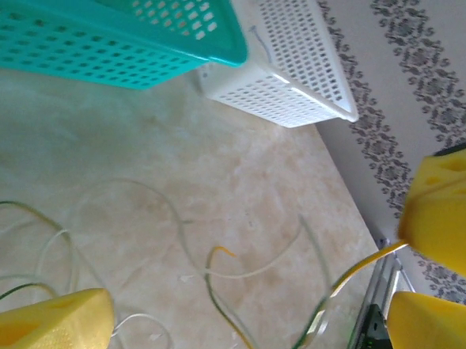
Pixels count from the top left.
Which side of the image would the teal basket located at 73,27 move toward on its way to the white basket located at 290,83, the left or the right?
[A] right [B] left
A
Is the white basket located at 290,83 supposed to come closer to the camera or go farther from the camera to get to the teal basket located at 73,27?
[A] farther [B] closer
B
